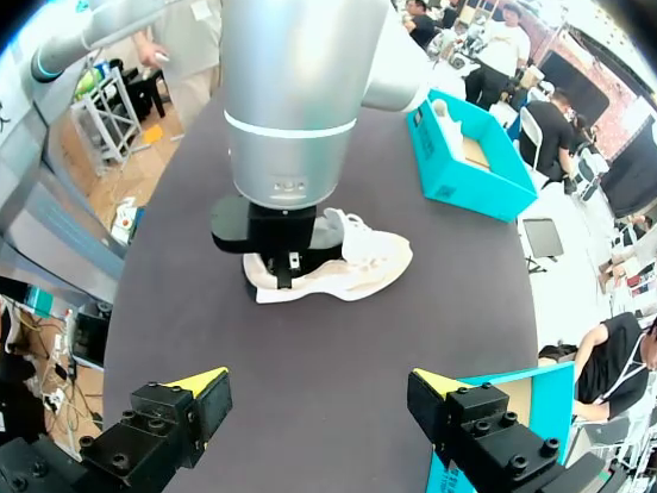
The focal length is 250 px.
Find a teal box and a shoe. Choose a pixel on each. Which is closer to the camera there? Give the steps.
Teal box: at (500, 191), depth ≈ 45.5 cm
Shoe: at (376, 256), depth ≈ 38.8 cm
Depths: 38.8 < 45.5
Answer: shoe
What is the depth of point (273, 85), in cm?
10.2
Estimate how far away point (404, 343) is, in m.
0.421
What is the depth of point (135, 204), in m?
1.282
